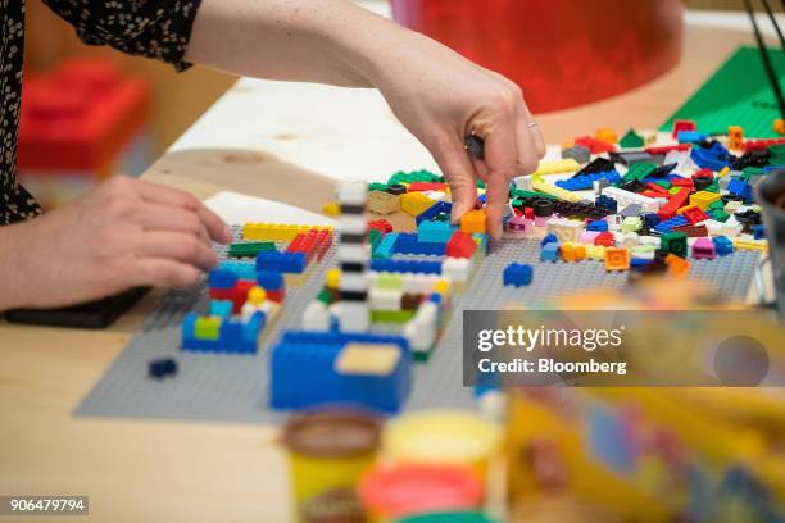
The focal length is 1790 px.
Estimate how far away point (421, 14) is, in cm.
166.0
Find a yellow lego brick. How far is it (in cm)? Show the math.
Location: (276, 231)
Opposite edges: (243, 232), (331, 228)
Size in the image = sqrt((331 - 243)^2 + (232 - 228)^2) = 88 px
Physical size: about 6.5 cm
Distance from the camera = focal length * physical size / size in the image = 1790 * 6.5 / 88 = 132.2 cm
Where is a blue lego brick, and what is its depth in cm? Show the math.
Location: (322, 378)
Opposite edges: (271, 368), (411, 381)
Size in the image = sqrt((411 - 271)^2 + (381 - 368)^2) = 141 px
Physical size: about 8.2 cm
Distance from the camera = focal length * physical size / size in the image = 1790 * 8.2 / 141 = 104.1 cm
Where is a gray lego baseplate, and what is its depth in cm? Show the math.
Location: (430, 377)
Opposite edges: (81, 403), (758, 254)
Size in the image = sqrt((758 - 81)^2 + (403 - 254)^2) = 693 px
Physical size: about 43.0 cm
Distance from the camera = focal length * physical size / size in the image = 1790 * 43.0 / 693 = 111.1 cm
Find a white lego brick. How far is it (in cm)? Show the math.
Location: (631, 199)
Opposite edges: (603, 190), (658, 207)
Size in the image = sqrt((658 - 603)^2 + (207 - 190)^2) = 58 px
Physical size: about 4.4 cm
Distance from the camera = focal length * physical size / size in the image = 1790 * 4.4 / 58 = 135.8 cm
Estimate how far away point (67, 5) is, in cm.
142.8
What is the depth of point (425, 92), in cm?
132.6
